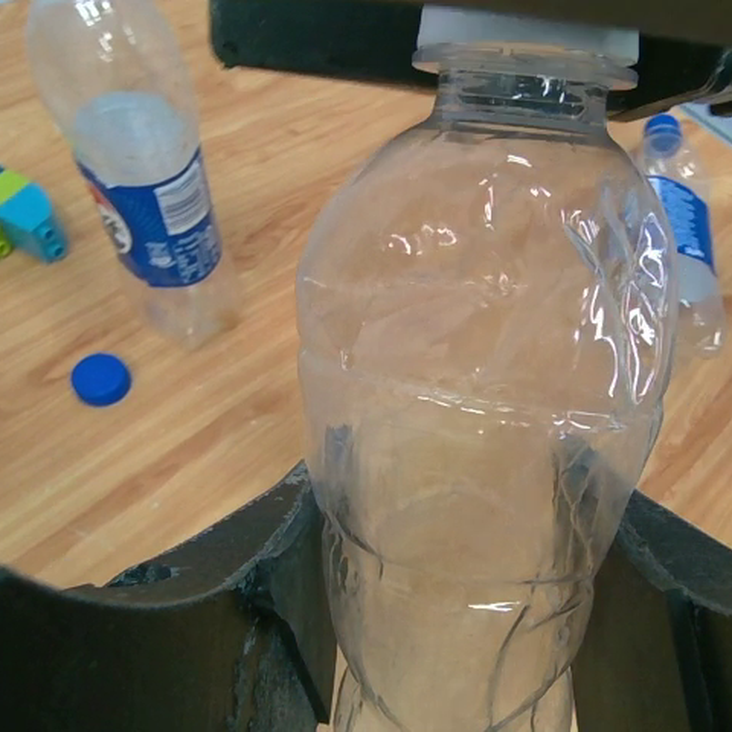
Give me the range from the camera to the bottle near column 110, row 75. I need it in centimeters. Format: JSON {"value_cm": 25}
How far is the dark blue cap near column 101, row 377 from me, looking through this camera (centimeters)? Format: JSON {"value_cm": 37}
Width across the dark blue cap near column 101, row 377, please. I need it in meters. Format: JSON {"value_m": 0.03}
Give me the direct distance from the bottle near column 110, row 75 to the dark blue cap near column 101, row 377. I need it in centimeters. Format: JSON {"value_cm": 18}
